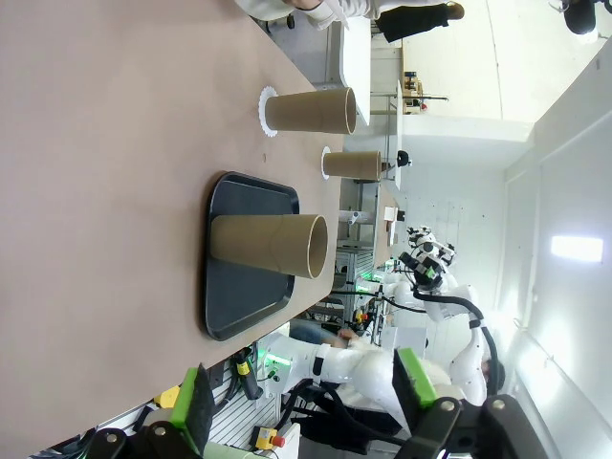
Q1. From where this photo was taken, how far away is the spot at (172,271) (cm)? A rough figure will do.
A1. 42 cm

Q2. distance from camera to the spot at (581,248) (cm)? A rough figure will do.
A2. 241 cm

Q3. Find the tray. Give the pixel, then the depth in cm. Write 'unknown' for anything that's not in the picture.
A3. (251,295), 63 cm

